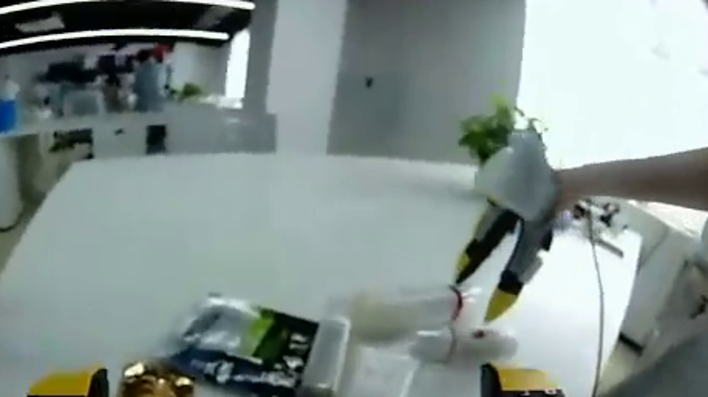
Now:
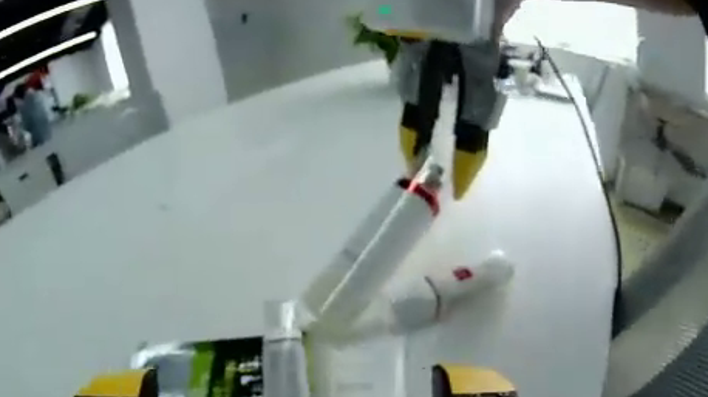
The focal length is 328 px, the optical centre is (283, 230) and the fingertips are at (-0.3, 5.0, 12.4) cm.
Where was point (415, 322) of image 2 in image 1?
[430, 352]
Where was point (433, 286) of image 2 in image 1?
[453, 333]
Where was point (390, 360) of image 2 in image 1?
[405, 370]
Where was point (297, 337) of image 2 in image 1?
[349, 325]
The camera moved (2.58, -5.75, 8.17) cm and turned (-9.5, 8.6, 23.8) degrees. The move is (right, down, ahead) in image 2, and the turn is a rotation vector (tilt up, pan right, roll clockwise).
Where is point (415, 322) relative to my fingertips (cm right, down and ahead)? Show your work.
Same point in image 1: (430, 352)
Lens distortion: large, but it has little effect on this depth
Without the rotation = (430, 352) rotated by (9.5, -8.6, -23.8) degrees = (394, 236)
Disparity in y = 236 − 322 = -86 px
Pixels from centre = 236 − 230 = 6 px
Depth = (focal length × move down − pixels from centre × move ahead) / disparity = (328 × (-5.75) − 6 × 8.17) / (-86) = (-1886 − 49.02) / (-86) = -1935.02 / (-86) = 22.5 cm
Right of the camera ≈ 9.9 cm
Down from the camera ≈ 6.9 cm
Offset = (right, down, depth) − fingertips = (9.9, 6.9, 22.5) − (-0.3, 5.0, 12.4) = (10.2, 1.9, 10.1) cm
Between the fingers? no
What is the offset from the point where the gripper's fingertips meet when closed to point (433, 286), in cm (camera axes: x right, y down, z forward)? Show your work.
Same point in image 1: (453, 333)
Lens distortion: large, but it has little effect on this depth
Without the rotation = (453, 333) rotated by (9.5, -8.6, -23.8) degrees = (407, 212)
Disparity in y = 212 − 286 = -74 px
Pixels from centre = 212 − 230 = -18 px
Depth = (focal length × move down − pixels from centre × move ahead) / disparity = (328 × (-5.75) − (-18) × 8.17) / (-74) = (-1886 − (-147.06)) / (-74) = -1738.94 / (-74) = 23.5 cm
Right of the camera ≈ 11.7 cm
Down from the camera ≈ 4.4 cm
Offset = (right, down, depth) − fingertips = (11.7, 4.4, 23.5) − (-0.3, 5.0, 12.4) = (12.0, -0.6, 11.1) cm
Between the fingers? no
